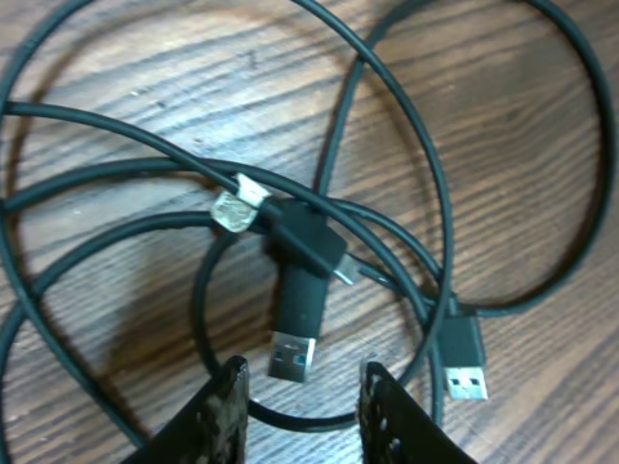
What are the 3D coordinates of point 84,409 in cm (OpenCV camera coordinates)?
(-6.3, 5.0, 11.6)

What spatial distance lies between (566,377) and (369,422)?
4.41 inches

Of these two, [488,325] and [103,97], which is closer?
[103,97]

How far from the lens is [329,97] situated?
137 mm

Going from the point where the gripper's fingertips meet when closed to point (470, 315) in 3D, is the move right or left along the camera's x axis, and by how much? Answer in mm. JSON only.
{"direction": "right", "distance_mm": 53}

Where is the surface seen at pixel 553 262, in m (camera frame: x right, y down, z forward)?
(0.091, 0.011, 0.155)

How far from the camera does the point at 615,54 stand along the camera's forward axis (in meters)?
0.166

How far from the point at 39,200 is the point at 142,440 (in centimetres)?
7.3

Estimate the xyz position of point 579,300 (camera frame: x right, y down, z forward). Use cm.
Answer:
(10.2, 2.6, 15.7)

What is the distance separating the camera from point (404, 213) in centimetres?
14.1

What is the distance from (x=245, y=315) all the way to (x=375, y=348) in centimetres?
4.4

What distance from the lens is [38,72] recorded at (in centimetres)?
11.7

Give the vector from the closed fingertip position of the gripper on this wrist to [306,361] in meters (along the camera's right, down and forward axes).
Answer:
(0.000, 0.002, 0.022)

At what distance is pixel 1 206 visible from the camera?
0.112 meters

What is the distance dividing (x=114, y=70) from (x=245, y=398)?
0.324 ft

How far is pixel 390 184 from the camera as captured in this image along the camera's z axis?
14.1cm

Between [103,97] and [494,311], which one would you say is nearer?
[103,97]

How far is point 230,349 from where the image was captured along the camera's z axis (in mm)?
126

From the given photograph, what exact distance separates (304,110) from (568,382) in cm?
13.8

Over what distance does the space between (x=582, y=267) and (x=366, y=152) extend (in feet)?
0.313

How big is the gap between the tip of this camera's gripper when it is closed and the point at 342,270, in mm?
33

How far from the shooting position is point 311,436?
0.430 feet

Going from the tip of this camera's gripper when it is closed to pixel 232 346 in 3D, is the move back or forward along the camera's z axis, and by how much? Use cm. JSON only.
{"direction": "forward", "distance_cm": 3.1}

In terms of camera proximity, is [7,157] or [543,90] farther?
[543,90]

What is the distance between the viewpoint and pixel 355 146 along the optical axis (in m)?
0.138
